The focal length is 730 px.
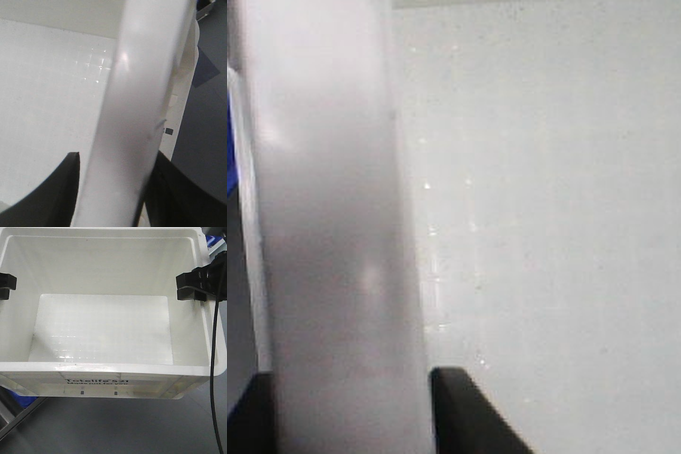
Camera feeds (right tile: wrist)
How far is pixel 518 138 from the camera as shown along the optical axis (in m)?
0.30

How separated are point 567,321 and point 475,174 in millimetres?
70

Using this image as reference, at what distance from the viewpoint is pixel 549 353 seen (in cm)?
29.8

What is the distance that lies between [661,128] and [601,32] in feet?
0.15

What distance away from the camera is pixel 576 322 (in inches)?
11.97

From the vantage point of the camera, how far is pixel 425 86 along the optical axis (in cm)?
29.5

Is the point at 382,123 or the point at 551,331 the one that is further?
the point at 551,331

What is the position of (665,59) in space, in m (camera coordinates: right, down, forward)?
(0.087, -0.070, 0.324)

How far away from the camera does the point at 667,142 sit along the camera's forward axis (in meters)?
0.32

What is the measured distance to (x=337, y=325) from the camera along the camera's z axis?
0.09m

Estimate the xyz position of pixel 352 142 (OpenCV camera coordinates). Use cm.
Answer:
(-1.2, -1.0, 8.8)

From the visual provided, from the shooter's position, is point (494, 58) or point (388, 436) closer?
point (388, 436)

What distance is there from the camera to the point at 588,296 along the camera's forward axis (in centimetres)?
30.7

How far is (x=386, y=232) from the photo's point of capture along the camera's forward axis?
3.49 inches

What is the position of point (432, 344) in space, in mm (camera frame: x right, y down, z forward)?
(-9, 50, 311)

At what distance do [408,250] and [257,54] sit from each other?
3.0 centimetres

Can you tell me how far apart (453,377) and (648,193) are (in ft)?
0.72

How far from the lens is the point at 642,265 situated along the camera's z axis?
31.7 centimetres

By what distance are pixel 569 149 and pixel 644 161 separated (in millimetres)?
34

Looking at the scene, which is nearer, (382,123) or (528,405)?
(382,123)

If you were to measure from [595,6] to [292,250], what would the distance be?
25.8 cm
